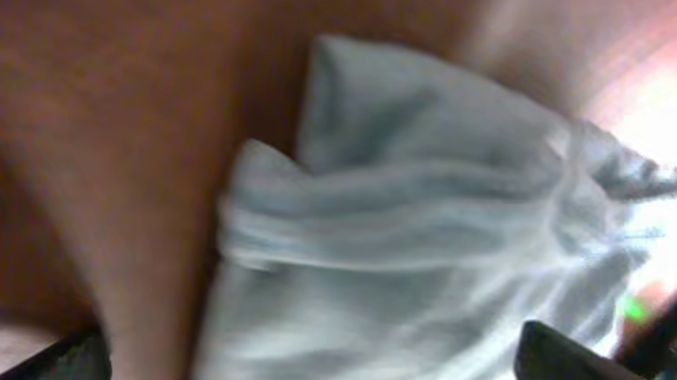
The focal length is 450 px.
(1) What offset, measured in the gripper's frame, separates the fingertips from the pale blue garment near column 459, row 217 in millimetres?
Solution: 40 mm to the right, 12 mm up and 34 mm forward
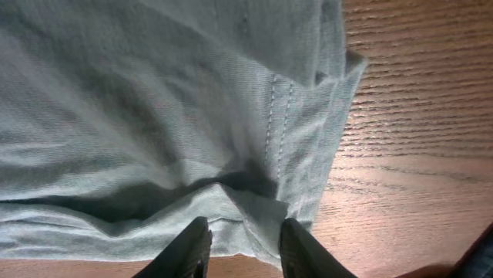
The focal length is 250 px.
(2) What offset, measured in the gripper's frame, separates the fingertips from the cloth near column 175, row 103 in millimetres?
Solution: 24 mm to the left, 46 mm up and 12 mm forward
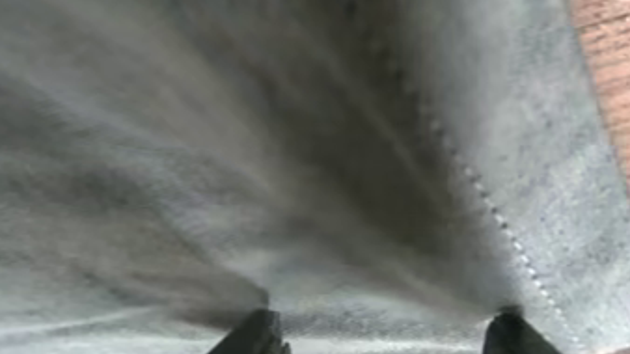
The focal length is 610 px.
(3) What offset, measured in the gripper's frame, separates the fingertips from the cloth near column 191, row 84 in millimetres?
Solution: 20 mm to the left, 48 mm up and 12 mm back
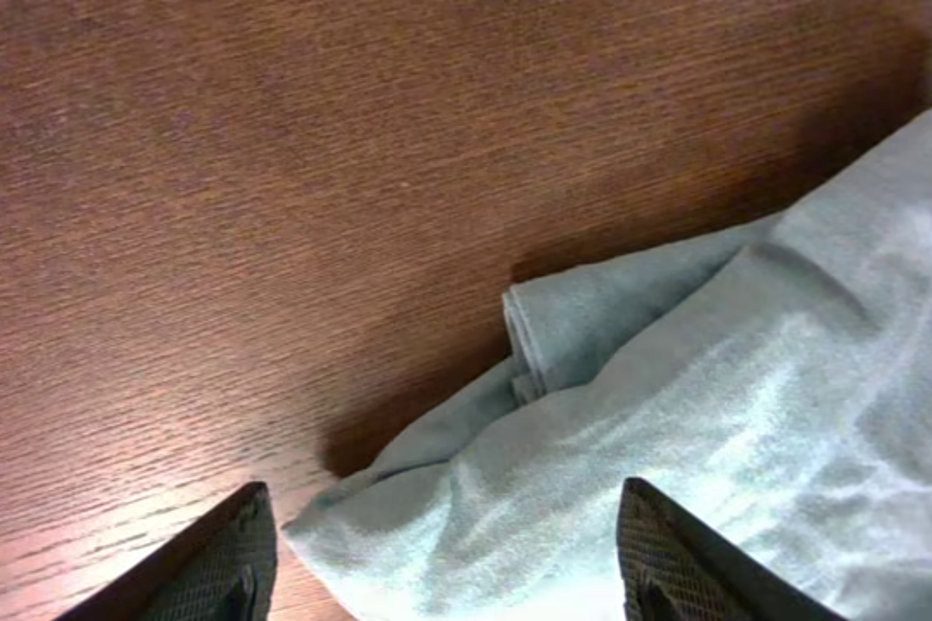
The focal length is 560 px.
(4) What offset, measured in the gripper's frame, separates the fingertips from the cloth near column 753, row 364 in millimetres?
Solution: 71 mm to the right, 5 mm up and 40 mm forward
